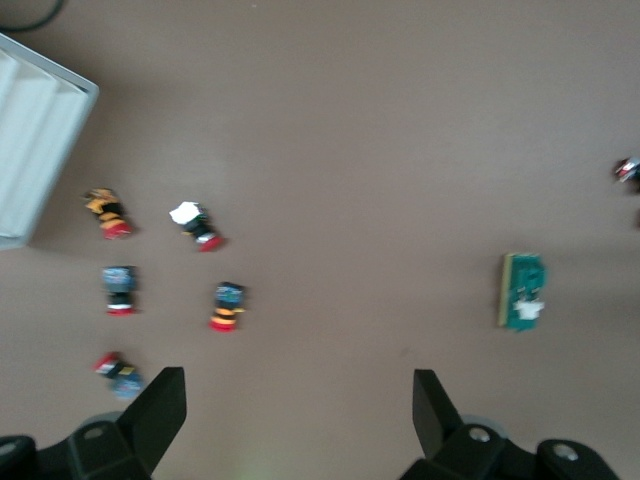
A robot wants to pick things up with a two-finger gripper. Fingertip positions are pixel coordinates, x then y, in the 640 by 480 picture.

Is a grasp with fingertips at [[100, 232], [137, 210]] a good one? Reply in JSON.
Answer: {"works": true}

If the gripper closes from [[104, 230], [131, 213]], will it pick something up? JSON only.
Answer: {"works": true}

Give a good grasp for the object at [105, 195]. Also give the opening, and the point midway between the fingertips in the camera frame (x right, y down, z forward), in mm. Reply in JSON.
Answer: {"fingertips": [[108, 186], [118, 239]], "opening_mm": 86, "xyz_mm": [-332, -49, 612]}

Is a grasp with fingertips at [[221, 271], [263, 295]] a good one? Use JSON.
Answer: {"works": false, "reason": "slips"}

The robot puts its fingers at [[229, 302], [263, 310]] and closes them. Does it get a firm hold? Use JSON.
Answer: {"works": false, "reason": "finger_hits_object"}

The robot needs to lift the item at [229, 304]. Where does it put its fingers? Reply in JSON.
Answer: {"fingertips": [[214, 302], [249, 309]]}

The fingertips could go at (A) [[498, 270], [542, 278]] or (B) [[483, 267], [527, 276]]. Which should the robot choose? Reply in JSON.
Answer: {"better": "A", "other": "finger_hits_object"}

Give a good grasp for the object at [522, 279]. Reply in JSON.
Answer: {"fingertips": [[496, 284], [541, 299]]}

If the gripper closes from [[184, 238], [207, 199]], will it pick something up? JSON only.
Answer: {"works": true}

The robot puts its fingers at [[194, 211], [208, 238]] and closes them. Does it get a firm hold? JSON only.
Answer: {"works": false, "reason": "too_narrow"}

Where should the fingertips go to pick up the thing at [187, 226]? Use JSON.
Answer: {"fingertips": [[187, 236], [213, 215]]}

